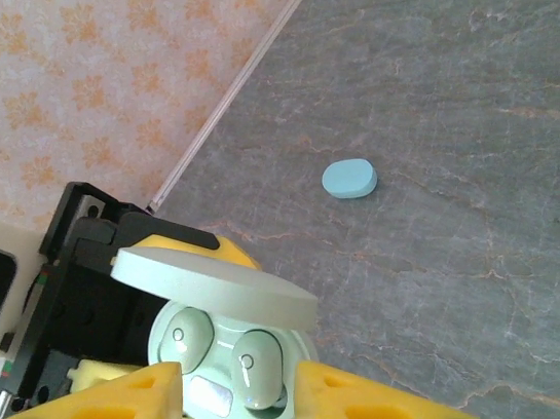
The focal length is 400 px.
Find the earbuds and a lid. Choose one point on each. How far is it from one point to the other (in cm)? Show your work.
Earbuds: pixel (180, 340), depth ≈ 12.6 cm
Lid: pixel (213, 283), depth ≈ 9.1 cm
Difference across the image ≈ 2.6 cm
Depth difference = 12.6 − 9.1 = 3.5 cm
Total distance = √(difference across the image² + depth difference²) = √(2.6² + 3.5²) = 4.4 cm
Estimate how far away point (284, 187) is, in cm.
52.6
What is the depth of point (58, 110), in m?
0.584
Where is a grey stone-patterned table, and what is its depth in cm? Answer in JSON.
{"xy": [459, 109], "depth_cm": 42.3}
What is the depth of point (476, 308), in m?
0.356
